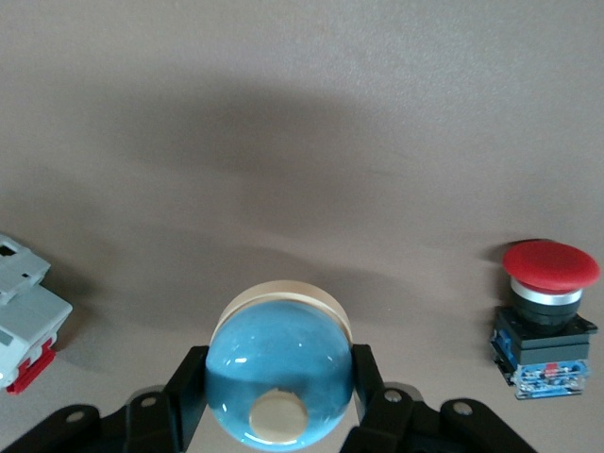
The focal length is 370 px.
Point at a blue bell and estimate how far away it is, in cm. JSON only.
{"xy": [278, 373], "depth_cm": 12.4}
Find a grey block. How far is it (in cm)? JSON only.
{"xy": [24, 316], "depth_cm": 18.5}
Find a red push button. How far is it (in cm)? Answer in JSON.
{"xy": [547, 316], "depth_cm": 16.9}
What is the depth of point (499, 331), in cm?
19.3
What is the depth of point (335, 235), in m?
0.187
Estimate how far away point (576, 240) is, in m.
0.182
